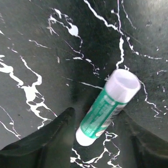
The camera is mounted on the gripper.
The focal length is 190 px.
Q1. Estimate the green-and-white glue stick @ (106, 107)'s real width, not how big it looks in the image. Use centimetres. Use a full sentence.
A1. The green-and-white glue stick @ (106, 107) is roughly 1.9 cm across.

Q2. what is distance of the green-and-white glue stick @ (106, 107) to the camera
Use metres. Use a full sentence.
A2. The green-and-white glue stick @ (106, 107) sits 0.129 m from the camera.

